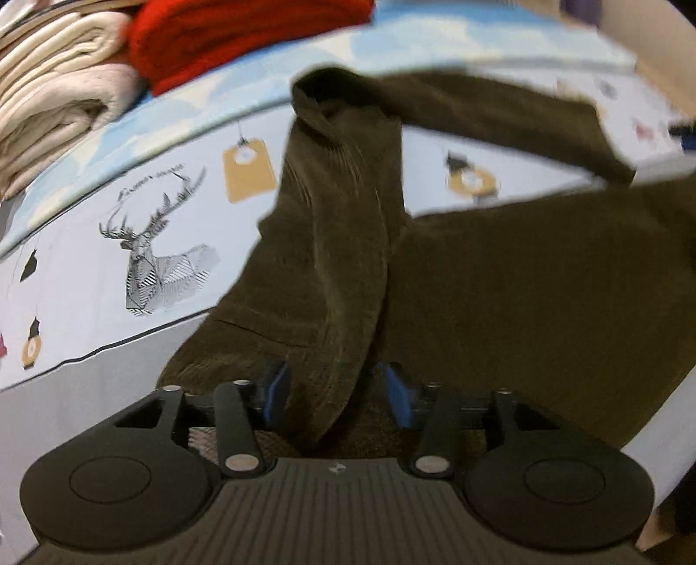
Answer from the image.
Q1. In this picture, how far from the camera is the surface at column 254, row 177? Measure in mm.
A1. 369 millimetres

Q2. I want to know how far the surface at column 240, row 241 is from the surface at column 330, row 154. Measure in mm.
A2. 127 millimetres

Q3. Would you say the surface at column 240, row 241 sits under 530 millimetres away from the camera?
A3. yes

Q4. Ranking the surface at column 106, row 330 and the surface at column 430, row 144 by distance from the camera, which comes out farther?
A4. the surface at column 430, row 144

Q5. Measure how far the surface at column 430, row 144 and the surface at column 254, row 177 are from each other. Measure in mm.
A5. 217 millimetres

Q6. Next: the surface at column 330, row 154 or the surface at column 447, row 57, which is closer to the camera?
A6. the surface at column 330, row 154

